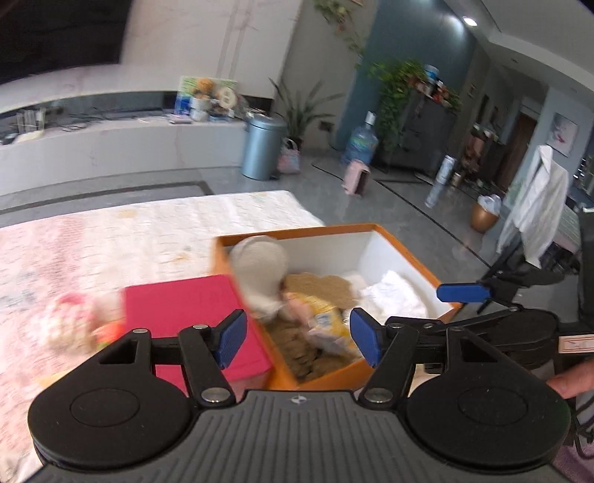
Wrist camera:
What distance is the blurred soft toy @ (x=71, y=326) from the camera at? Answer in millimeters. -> 241 mm
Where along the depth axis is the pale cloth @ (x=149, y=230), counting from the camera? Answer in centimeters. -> 47.4 cm
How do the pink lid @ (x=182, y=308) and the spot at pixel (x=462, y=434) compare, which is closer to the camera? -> The spot at pixel (x=462, y=434)
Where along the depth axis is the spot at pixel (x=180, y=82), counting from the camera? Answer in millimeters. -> 1468 mm
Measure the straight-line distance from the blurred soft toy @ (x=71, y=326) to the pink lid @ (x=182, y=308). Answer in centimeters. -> 17.6 cm
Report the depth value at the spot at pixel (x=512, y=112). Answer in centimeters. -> 369.2 cm
